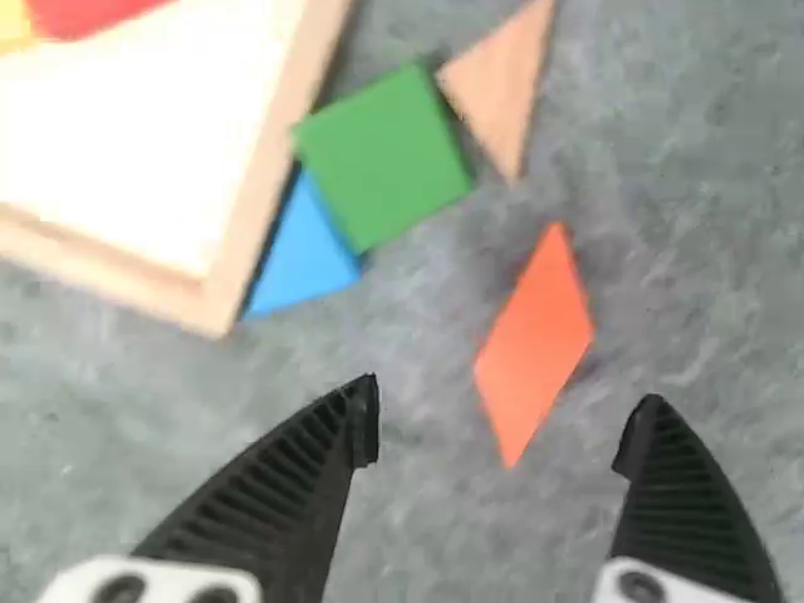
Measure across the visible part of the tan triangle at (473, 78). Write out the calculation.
Actual size ≈ 2.4 cm
Opposite edges: (439, 71), (535, 91)
Size in the image = sqrt((535 - 439)^2 + (91 - 71)^2) = 98 px
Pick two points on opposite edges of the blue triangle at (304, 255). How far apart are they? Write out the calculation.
Actual size ≈ 2.4 cm
Opposite edges: (273, 243), (357, 276)
Size in the image = sqrt((357 - 273)^2 + (276 - 243)^2) = 90 px
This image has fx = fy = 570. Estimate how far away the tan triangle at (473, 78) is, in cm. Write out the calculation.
Distance from the camera = focal length * actual size / size in the image = 570 * 2.4 / 98 = 14.0 cm
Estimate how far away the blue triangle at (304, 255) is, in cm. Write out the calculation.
Distance from the camera = focal length * actual size / size in the image = 570 * 2.4 / 90 = 15.2 cm
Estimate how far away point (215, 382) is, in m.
0.174
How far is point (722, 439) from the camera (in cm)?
18.3
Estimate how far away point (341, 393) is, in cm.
11.6
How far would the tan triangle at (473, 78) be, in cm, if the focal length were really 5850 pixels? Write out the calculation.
Distance from the camera = focal length * actual size / size in the image = 5850 * 2.4 / 98 = 143.3 cm
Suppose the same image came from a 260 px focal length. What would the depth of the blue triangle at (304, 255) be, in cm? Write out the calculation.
Distance from the camera = focal length * actual size / size in the image = 260 * 2.4 / 90 = 6.9 cm
